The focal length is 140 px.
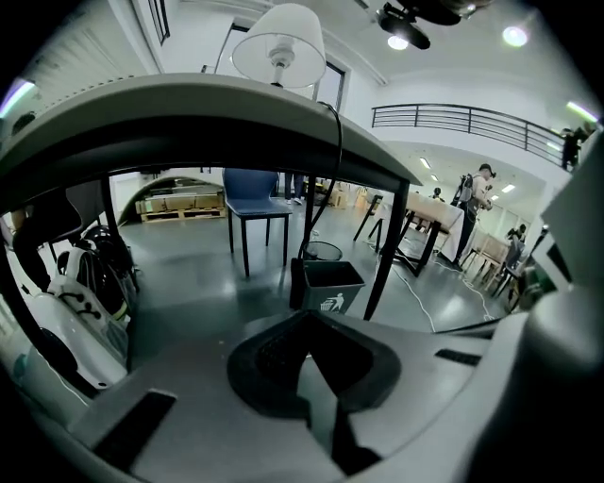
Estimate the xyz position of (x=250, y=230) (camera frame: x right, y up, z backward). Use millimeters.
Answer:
(-616, 121, -1635)

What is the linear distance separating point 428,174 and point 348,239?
559.0cm

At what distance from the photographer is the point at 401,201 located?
15.63 inches

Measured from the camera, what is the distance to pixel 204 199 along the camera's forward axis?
1749mm

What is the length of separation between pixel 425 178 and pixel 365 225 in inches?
185.47

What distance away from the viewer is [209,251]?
1.12 metres

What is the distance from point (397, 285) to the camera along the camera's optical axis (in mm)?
1063

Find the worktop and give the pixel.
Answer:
(190, 105)

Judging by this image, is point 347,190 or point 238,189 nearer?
point 238,189

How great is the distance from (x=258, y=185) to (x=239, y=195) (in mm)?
172

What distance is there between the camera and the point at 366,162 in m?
0.26

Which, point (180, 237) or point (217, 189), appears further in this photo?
point (217, 189)

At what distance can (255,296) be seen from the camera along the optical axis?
0.79m

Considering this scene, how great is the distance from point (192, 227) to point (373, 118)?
581.9cm

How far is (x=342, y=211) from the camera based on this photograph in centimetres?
343.8

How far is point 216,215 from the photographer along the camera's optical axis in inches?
74.66

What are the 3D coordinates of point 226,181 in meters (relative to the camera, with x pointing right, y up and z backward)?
(-0.553, 0.430, -0.921)

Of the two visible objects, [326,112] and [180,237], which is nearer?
[326,112]
